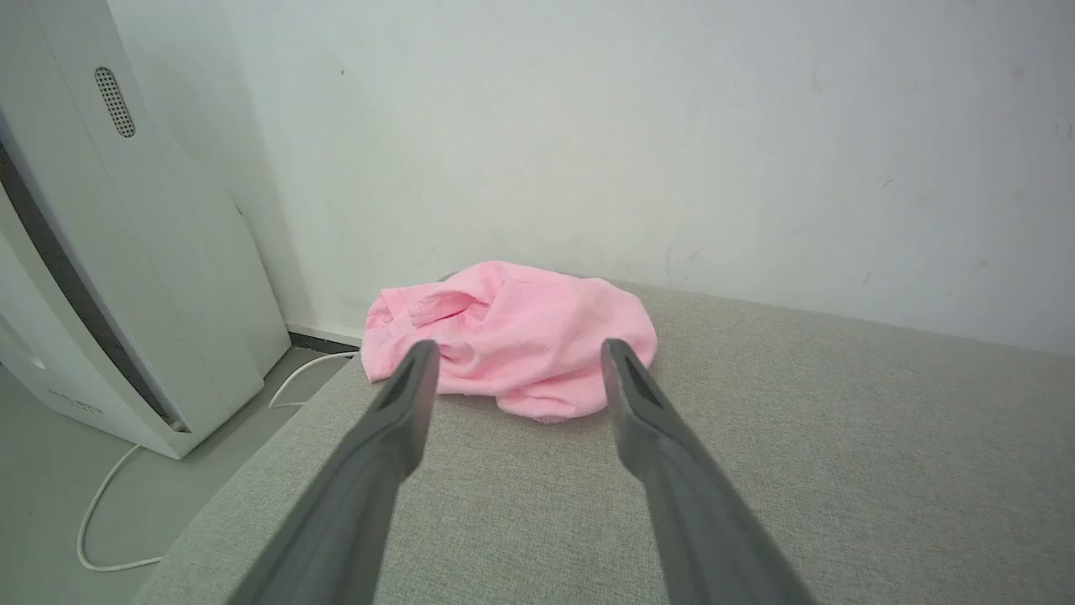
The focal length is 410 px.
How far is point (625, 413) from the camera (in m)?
0.081
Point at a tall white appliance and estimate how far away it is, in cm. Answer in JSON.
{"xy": [144, 333], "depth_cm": 60.3}
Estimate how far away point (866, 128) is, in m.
0.468
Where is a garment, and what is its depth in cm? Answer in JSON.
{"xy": [521, 320], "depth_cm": 29.1}
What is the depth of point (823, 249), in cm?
55.1
